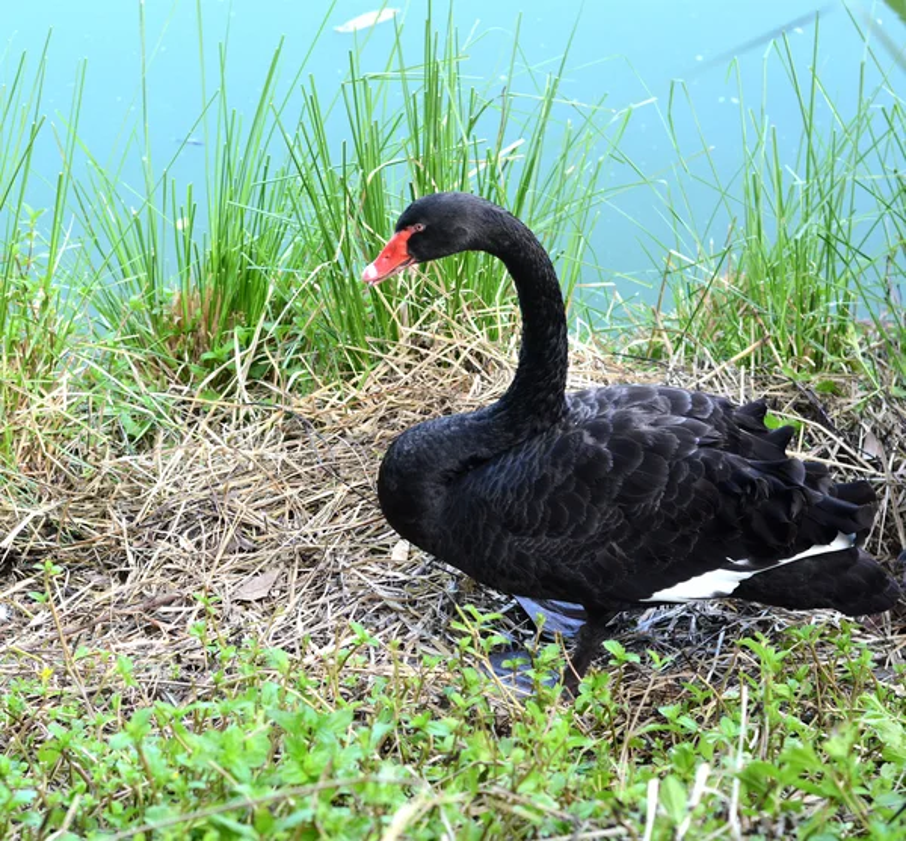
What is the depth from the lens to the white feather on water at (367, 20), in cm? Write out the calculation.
Edge pixels: (334, 30), (399, 11)
Real span across the line of sight ≈ 31.4 cm
Span in pixels = √((399 − 334)² + (30 − 11)²) = 68 px
Focal length ≈ 1120 px
Distance from the camera = focal length × real span ÷ span in pixels = 1120 × 31.4 ÷ 68 = 517.2 cm
